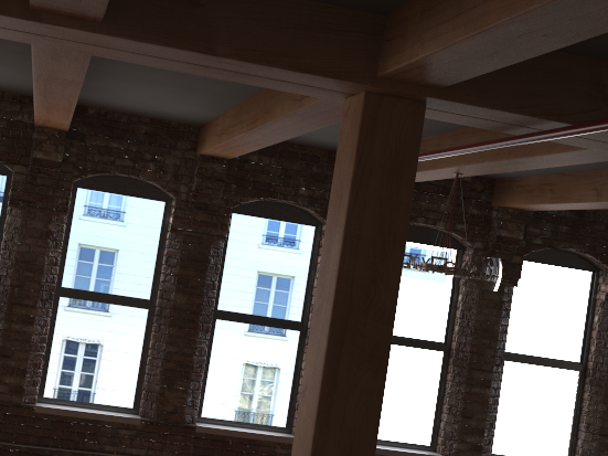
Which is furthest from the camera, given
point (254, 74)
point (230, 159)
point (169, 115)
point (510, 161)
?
point (230, 159)

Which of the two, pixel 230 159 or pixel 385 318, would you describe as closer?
pixel 385 318

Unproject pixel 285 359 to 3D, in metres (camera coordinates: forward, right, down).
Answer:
(9.33, -0.18, 1.24)

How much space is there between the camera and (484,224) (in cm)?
963

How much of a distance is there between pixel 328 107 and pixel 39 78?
1745mm

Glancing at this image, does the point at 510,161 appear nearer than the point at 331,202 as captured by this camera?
No

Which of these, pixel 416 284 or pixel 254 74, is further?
pixel 416 284

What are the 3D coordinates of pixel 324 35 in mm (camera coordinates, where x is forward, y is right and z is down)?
(4123, 87, -810)

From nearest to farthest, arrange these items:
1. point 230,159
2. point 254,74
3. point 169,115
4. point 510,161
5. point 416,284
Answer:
point 254,74 < point 510,161 < point 169,115 < point 230,159 < point 416,284

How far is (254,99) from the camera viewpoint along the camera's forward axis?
665 centimetres

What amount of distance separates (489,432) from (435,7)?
6.84m

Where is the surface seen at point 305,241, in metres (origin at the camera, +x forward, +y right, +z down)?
(9.41, 0.01, 0.13)

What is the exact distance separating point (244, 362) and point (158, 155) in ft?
6.94

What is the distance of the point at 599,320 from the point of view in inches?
397

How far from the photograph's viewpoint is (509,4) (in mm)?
3046

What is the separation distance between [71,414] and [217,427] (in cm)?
135

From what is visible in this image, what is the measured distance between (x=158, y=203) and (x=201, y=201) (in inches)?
19.0

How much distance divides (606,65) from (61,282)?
5717 millimetres

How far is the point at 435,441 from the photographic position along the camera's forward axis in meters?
9.72

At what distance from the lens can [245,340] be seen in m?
9.23

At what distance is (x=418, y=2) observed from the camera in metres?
3.82

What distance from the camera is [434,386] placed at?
9.74 metres

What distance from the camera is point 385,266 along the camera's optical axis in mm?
4330
